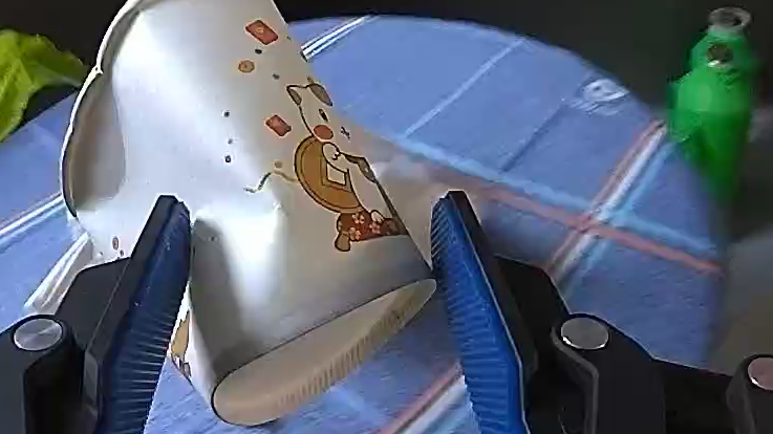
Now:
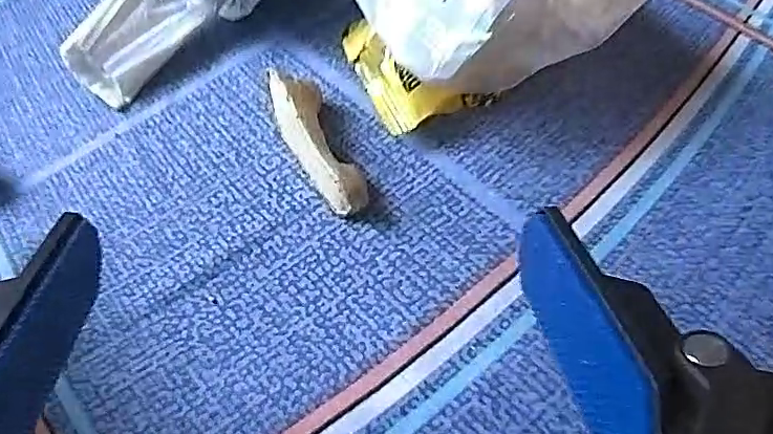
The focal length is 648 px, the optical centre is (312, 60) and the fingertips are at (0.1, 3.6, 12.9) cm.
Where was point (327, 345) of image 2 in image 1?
out of view
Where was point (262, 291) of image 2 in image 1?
out of view
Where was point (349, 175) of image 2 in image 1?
[243, 399]
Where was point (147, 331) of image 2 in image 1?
out of view
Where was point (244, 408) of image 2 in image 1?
out of view
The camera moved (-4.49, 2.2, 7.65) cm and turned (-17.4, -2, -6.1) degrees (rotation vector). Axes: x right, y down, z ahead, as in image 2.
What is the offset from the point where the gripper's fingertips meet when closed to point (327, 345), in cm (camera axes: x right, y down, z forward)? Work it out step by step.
Match in image 1: out of view, so can't triangulate
Depth by eye: about 18.3 cm
Right of the camera: about 0.5 cm
Down from the camera: about 8.6 cm
Offset = (right, down, depth) - fingertips = (0.5, 8.6, 18.3) - (0.1, 3.6, 12.9) = (0.4, 5.0, 5.4) cm
If I closed now, would that point be between the fingertips? no
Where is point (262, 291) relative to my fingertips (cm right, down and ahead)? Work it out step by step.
Match in image 1: out of view, so can't triangulate
Depth by eye: about 20.0 cm
Right of the camera: about -1.6 cm
Down from the camera: about 7.5 cm
Offset = (right, down, depth) - fingertips = (-1.6, 7.5, 20.0) - (0.1, 3.6, 12.9) = (-1.7, 3.9, 7.1) cm
If I closed now, would that point be between the fingertips? no
